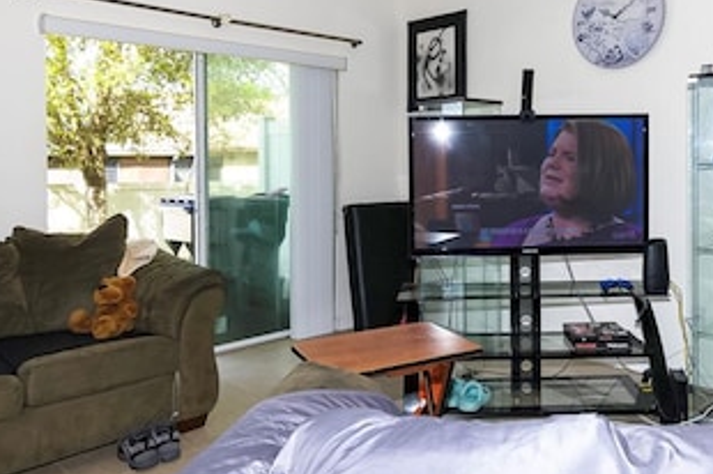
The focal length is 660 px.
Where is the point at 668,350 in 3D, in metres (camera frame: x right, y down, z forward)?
(1.67, 0.61, 3.35)

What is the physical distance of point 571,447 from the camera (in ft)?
2.39

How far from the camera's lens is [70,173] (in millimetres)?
3962

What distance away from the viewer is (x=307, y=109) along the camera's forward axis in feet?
14.6

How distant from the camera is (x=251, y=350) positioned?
14.7 ft

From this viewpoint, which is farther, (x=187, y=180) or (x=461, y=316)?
(x=187, y=180)

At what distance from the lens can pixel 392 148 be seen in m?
4.88

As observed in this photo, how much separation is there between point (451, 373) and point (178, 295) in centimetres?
124

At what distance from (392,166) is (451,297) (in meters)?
1.78

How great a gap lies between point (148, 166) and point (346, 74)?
1402 mm

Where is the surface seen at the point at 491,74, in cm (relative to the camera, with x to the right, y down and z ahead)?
(88, -105, 412)

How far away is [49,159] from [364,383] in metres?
2.78

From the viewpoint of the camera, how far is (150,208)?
4268mm

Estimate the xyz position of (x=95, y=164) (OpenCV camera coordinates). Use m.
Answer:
(-1.45, -0.43, 4.07)

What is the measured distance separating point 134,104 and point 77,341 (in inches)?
64.7

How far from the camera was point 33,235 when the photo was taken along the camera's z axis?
10.8 ft

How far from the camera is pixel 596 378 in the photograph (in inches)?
127

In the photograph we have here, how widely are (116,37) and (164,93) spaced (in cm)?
52

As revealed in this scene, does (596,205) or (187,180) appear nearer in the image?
(596,205)

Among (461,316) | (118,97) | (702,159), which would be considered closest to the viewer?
(702,159)

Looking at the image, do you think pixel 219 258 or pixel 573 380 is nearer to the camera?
pixel 573 380

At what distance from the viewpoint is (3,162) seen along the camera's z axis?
3.45 metres

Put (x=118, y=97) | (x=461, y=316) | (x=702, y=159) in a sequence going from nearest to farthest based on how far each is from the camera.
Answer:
(x=702, y=159), (x=461, y=316), (x=118, y=97)
